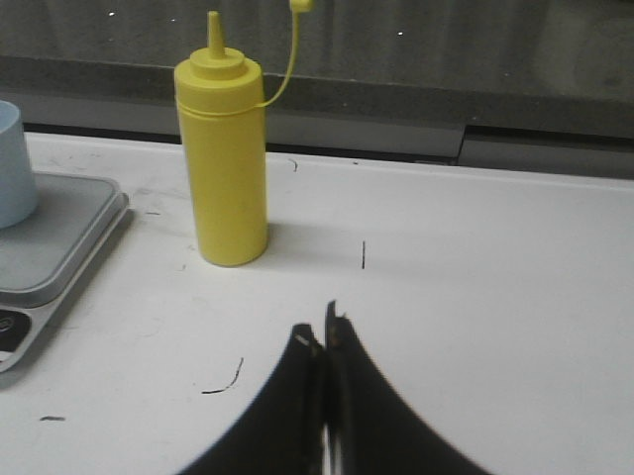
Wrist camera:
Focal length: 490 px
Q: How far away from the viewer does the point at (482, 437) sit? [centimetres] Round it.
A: 31
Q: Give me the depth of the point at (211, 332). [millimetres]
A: 367
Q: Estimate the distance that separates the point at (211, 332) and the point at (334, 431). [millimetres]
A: 293
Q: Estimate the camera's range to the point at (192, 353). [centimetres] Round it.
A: 35
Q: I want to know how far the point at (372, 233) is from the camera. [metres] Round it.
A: 0.47
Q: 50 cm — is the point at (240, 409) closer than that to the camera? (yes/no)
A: Yes.
